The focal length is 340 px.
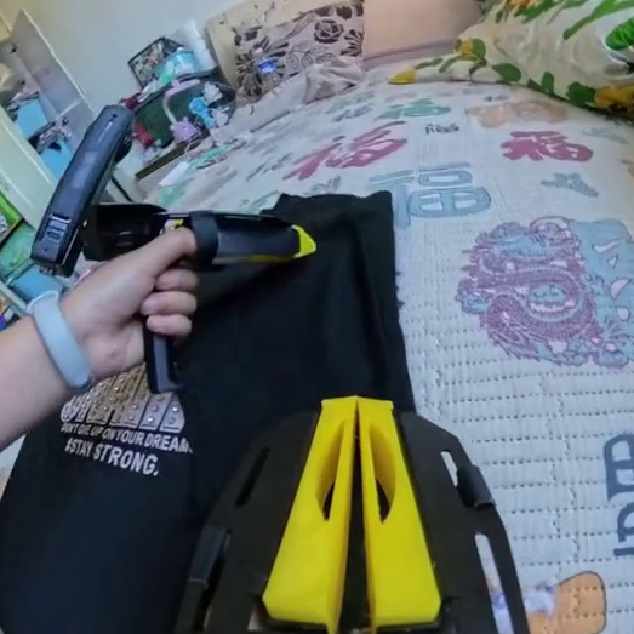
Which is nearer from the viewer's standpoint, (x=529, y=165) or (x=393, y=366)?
(x=393, y=366)

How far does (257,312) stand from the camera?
0.35 metres

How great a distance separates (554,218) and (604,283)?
0.11 m

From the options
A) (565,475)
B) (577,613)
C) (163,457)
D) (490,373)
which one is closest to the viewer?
(577,613)

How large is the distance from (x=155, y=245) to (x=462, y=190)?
343 mm

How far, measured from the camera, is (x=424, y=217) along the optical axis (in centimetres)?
37.9

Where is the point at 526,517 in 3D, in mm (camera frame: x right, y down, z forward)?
(117, 105, 144)

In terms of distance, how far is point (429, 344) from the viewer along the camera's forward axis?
0.831ft

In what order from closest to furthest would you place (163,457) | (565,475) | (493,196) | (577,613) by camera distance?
1. (577,613)
2. (565,475)
3. (163,457)
4. (493,196)

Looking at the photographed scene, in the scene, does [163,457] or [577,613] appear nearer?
[577,613]

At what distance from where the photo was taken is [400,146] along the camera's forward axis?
57.3 cm

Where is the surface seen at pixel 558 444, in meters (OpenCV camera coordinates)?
(0.146, 0.069, 0.164)

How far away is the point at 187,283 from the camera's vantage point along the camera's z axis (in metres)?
0.27

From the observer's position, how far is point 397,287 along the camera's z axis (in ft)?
1.02

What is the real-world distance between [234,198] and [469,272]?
0.56 m

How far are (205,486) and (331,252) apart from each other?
0.838 ft

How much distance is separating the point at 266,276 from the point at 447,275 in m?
0.19

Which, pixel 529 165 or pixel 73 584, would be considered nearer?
pixel 73 584

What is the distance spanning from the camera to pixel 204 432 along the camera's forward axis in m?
0.28

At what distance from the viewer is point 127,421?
0.35 metres

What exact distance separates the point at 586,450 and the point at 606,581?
80mm

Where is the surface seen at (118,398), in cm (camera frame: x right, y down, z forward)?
(-25.2, 8.7, 38.9)

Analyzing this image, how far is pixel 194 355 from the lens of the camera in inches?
13.51
